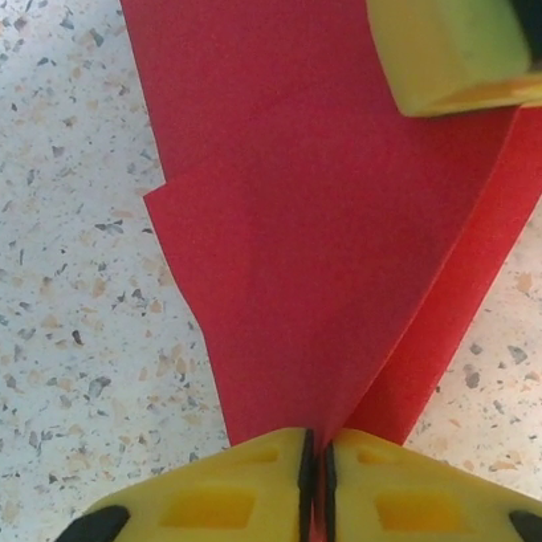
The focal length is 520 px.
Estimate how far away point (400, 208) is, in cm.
9.8
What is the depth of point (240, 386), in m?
0.106
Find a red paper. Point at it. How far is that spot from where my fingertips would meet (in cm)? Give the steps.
Where the fingertips would meet: pixel (318, 453), depth ≈ 9.3 cm
Red paper: pixel (330, 225), depth ≈ 10.1 cm
Forward = object depth - fingertip depth = 10.1 - 9.3 = 0.8 cm
Right of the fingertips ≈ 0.2 cm
Down from the fingertips ≈ -4.2 cm
Total distance = √(forward² + right² + down²) = √(0.8² + 0.2² + (-4.2)²) = 4.3 cm
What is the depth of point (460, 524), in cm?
6.4
